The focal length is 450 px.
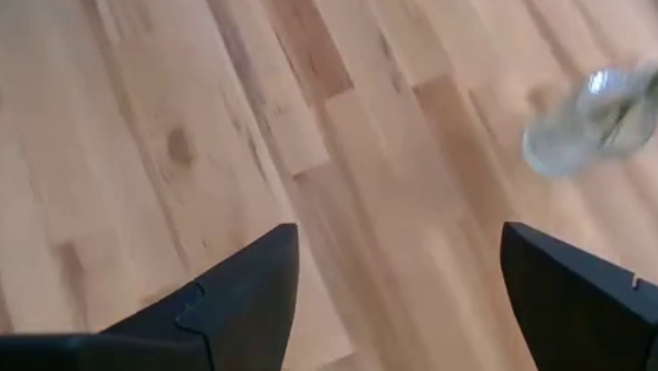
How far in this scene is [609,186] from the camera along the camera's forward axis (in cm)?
36.3

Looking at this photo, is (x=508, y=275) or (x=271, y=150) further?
(x=271, y=150)

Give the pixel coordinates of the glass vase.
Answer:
[587,124]

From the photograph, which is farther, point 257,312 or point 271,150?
point 271,150

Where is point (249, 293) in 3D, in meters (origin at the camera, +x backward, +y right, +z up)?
(-0.073, -0.013, -0.017)

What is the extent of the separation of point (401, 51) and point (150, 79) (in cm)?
21.5

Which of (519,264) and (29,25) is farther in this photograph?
(29,25)

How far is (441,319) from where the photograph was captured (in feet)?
1.137

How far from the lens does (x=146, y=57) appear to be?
0.385 m

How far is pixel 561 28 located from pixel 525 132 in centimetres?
11.6

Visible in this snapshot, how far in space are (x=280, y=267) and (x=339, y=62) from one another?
320mm

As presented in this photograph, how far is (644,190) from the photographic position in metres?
0.362

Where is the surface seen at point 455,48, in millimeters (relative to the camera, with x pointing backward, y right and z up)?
(-384, 113, 122)

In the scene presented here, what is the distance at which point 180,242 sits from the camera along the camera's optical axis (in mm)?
358

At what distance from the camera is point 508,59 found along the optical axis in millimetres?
383

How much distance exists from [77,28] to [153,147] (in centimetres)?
12.7

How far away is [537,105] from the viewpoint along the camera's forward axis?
14.77 inches

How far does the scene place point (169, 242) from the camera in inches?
14.10
